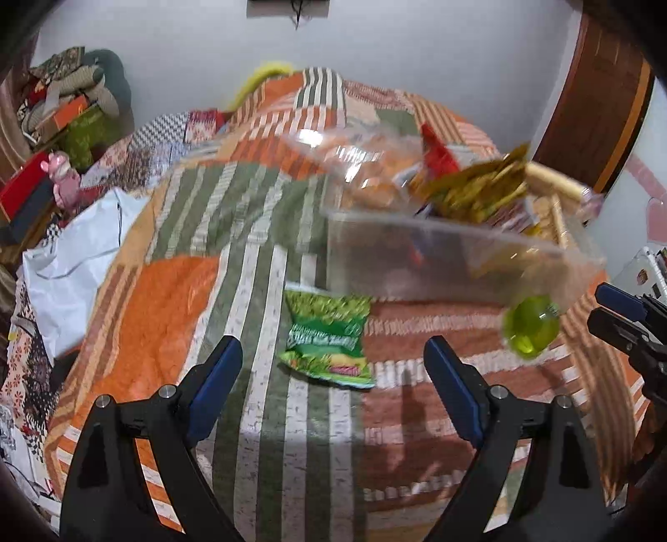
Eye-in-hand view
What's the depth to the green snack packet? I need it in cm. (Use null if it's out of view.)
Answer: About 14.3 cm.
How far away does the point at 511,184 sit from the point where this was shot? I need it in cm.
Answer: About 11.1 cm.
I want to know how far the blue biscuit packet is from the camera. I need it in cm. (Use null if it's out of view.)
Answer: null
